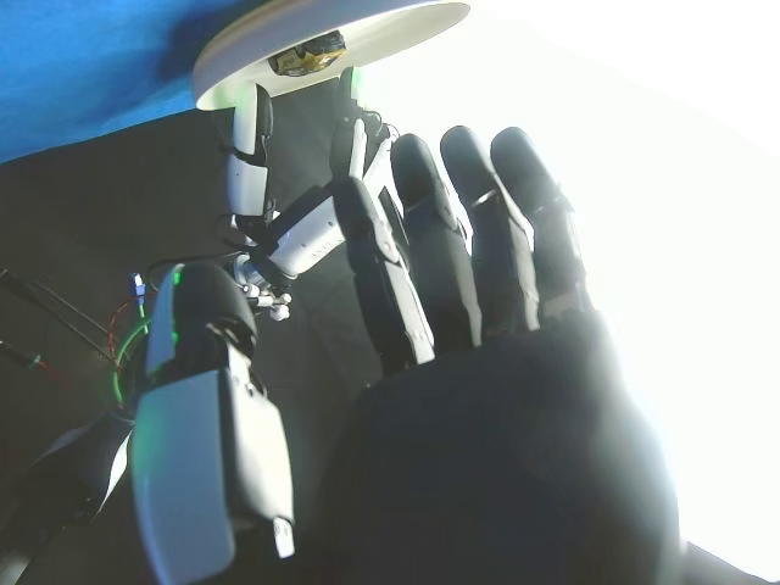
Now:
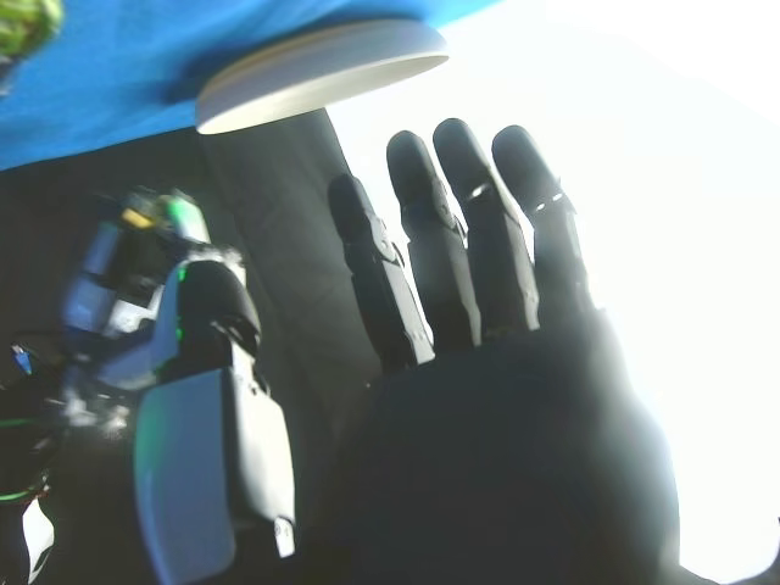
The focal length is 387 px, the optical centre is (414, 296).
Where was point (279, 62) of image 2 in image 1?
[274, 19]
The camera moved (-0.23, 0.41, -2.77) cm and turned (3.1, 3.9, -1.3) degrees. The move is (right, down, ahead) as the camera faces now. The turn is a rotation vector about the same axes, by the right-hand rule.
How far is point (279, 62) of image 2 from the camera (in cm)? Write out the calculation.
Same point in image 1: (274, 19)
Lens distortion: too large to triangulate
Depth by eye: about 21.6 cm
